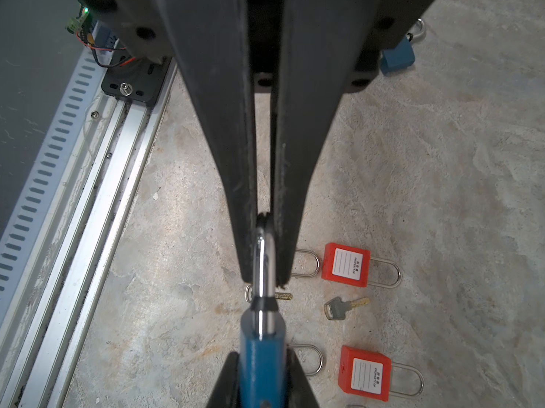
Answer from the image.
<question>For this photo, is pixel (113, 394) or pixel (4, 155) closer to the camera?</question>
<answer>pixel (113, 394)</answer>
<question>For this photo, is pixel (449, 23) or pixel (395, 162) closer to the camera?</question>
<answer>pixel (395, 162)</answer>
<question>What depth does the camera see pixel (179, 178) at (centimeters)? A rough figure will do. Don't use digits.</question>
<answer>thirty-one centimetres</answer>
<question>Range to pixel (58, 158) (centimeters)? A rough figure will do. Don't use digits.</question>
<answer>thirty centimetres</answer>
<question>Determine the distance from pixel (4, 155) to pixel (179, 178). Measure in centimeters. A rough figure will do. Don't use digits.</question>
<answer>twenty-two centimetres</answer>
<question>how far away is pixel (388, 298) from the camera in this shot
Measure in centimeters. A rough figure will do. Don't use digits.</question>
<answer>twenty-nine centimetres</answer>
<question>How far is it from pixel (388, 298) over to pixel (395, 162) (centimeters)? A rough figure will do. Don't use digits.</question>
<answer>sixteen centimetres</answer>
